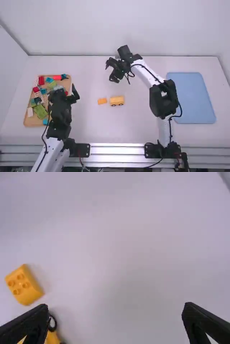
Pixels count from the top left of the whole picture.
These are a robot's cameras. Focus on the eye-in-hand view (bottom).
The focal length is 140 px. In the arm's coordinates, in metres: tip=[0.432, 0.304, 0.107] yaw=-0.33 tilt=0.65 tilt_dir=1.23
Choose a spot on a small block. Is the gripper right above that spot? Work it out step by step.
Small block: at (25, 284)
Spot straight below the gripper: (115, 297)
Error right in the picture ~ -0.141 m
Error up in the picture ~ 0.020 m
Picture right, in the arm's axes = (cos(yaw), sin(yaw)) = (cos(-0.33), sin(-0.33)) = (0.946, -0.324)
Picture up, in the arm's axes = (-sin(yaw), cos(yaw)) = (0.324, 0.946)
Move = error right * picture right + error up * picture up = -0.141 * (0.946, -0.324) + 0.020 * (0.324, 0.946) = (-0.127, 0.065) m
New position = tip + move = (0.432, 0.304) + (-0.127, 0.065) = (0.305, 0.369) m
Length of the move = sqrt((-0.127)**2 + 0.065**2) = 0.143 m
Lined up (within 0.02 m)? 0.143 >= 0.02, so no
